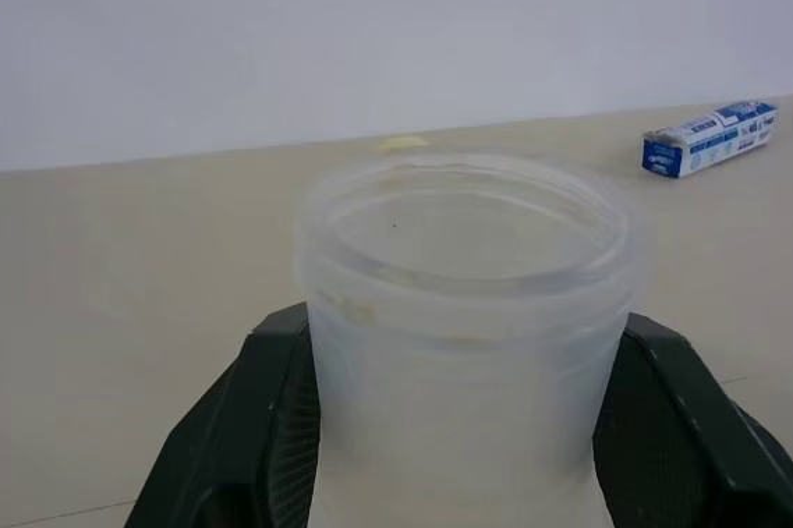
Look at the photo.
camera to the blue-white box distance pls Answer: 437 mm.
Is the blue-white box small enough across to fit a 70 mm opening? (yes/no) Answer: Yes.
